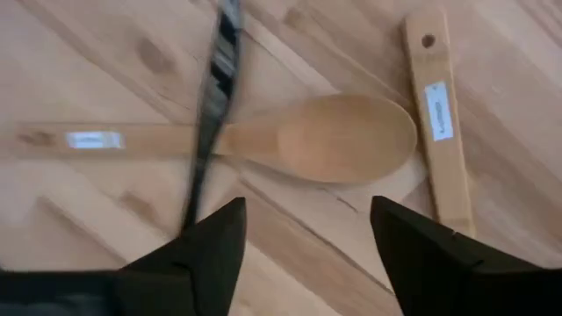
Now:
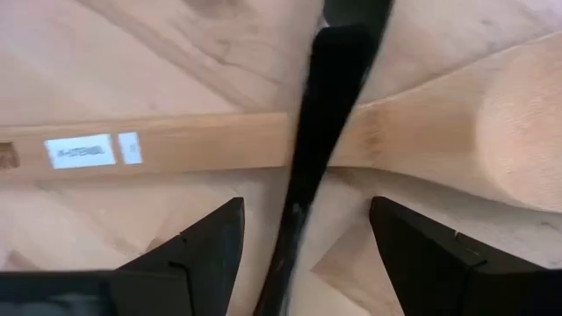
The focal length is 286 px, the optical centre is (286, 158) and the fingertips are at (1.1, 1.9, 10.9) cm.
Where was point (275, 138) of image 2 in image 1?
[188, 138]
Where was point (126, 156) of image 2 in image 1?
[113, 143]
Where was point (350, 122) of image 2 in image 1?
[221, 132]
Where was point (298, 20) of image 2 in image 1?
[200, 80]
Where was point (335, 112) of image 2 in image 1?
[212, 127]
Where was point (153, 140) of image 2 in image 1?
[128, 136]
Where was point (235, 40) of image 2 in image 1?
[170, 87]
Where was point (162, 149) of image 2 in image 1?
[133, 141]
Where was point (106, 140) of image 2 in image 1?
[103, 134]
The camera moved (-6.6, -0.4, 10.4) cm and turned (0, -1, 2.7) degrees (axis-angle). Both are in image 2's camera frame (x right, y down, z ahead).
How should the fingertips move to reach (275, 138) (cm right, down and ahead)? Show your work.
In image 1: (188, 138)
Lens distortion: small
With the camera's turn undone = (188, 138) rotated by (0, 1, -2.7) degrees = (193, 143)
Parallax in x = 193 - 275 = -82 px
Pixels from centre = 193 - 286 = -93 px
Depth = (focal length · move right - pixels from centre · move ahead) / parallax = (286 · (-6.6) - (-93) · 10.4) / (-82) = (-1887.6 - (-967.2)) / (-82) = -920.4 / (-82) = 11.2 cm
Right of the camera = (x - centre x) · depth / focal length = (275 - 286) · 11.2 / 286 = -0.4 cm
Down from the camera = (y - centre y) · depth / focal length = (138 - 158) · 11.2 / 286 = -0.8 cm
From the fingertips = (right, down, depth) - fingertips = (-0.4, -0.8, 11.2) - (1.1, 1.9, 10.9) = (-1.5, -2.7, 0.3) cm
Between the fingers? no
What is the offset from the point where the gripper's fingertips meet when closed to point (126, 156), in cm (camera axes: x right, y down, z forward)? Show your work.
In image 1: (113, 143)
Lens distortion: small
With the camera's turn undone = (113, 143) rotated by (0, 1, -2.7) degrees = (119, 151)
Parallax in x = 119 - 126 = -7 px, too small to triangulate
Depth ≈ 11.3 cm
Right of the camera = (x - centre x) · depth / focal length = (126 - 286) · 11.3 / 286 = -6.3 cm
Down from the camera = (y - centre y) · depth / focal length = (156 - 158) · 11.3 / 286 = -0.1 cm
From the fingertips = (right, down, depth) - fingertips = (-6.3, -0.1, 11.3) - (1.1, 1.9, 10.9) = (-7.4, -2.0, 0.4) cm
Between the fingers? no
